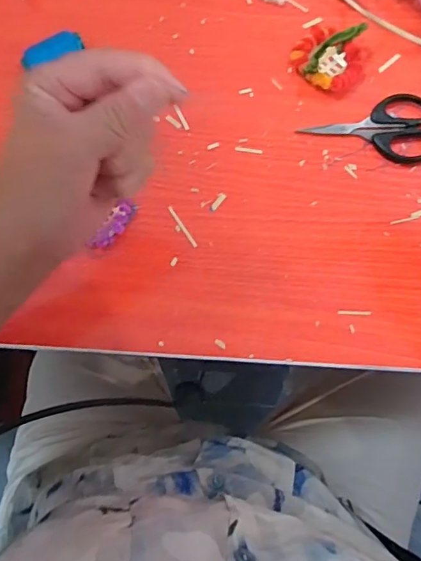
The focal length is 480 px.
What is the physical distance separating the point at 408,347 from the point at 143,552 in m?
0.24

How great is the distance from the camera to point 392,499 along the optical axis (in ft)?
1.82

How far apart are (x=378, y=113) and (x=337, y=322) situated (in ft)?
0.61

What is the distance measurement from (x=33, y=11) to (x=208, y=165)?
0.750 feet

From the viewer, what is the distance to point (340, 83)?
1.326 ft

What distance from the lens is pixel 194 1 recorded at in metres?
0.43

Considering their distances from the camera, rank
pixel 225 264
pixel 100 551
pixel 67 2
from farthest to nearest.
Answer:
pixel 67 2, pixel 225 264, pixel 100 551

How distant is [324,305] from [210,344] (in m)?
0.10

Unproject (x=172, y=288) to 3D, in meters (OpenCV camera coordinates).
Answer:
(-0.030, 0.006, 0.379)

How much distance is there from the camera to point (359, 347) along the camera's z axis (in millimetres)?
379

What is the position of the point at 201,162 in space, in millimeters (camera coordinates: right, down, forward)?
(-8, -100, 398)

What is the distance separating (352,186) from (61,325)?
26.3cm

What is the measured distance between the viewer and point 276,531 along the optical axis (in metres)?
0.30

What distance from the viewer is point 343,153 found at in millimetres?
407

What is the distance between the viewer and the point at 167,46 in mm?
416

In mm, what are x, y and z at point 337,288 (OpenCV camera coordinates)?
(101, 5, 388)

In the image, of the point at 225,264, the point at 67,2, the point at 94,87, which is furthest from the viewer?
the point at 67,2

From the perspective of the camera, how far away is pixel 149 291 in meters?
0.38

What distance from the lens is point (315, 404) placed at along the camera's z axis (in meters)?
0.60

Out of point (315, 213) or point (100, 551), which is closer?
point (100, 551)

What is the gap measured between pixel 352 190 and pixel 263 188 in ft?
0.25

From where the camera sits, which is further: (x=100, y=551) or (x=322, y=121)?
(x=322, y=121)
